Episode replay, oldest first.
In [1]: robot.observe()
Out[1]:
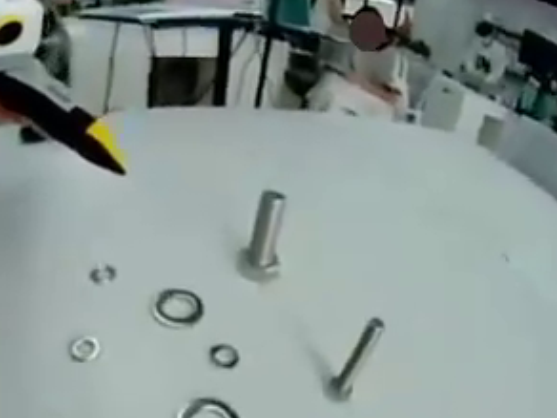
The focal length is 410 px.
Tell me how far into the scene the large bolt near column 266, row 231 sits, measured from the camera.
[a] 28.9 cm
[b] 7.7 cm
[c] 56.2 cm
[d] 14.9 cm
a
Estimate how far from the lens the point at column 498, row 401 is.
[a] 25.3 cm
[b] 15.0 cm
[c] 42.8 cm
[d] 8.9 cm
a
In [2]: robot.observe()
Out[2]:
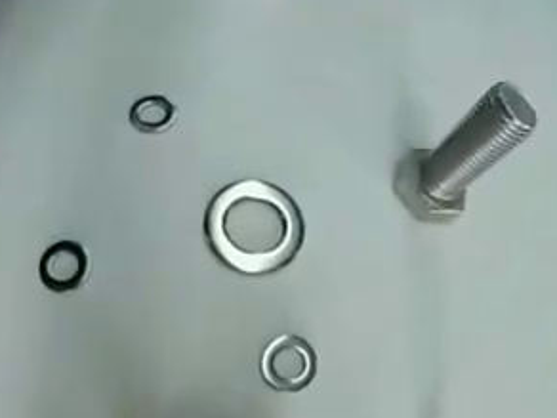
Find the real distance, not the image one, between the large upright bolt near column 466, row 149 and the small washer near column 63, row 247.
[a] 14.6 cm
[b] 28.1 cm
a
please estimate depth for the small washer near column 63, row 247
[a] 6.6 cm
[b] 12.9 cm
b
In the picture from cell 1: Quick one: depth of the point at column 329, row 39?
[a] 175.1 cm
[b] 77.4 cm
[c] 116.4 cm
a
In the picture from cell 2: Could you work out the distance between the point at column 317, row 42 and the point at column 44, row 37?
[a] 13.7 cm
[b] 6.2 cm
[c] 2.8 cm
a
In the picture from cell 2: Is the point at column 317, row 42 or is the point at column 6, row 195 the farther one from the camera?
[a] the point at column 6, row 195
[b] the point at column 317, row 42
b
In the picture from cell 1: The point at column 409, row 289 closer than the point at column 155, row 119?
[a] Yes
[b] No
a
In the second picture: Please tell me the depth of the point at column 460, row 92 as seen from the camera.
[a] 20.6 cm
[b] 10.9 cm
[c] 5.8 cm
a
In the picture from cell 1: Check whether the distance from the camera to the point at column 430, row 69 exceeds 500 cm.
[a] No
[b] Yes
a
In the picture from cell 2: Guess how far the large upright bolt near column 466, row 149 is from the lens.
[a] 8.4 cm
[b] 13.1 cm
b
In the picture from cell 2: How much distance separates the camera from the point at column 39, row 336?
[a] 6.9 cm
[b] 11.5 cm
b
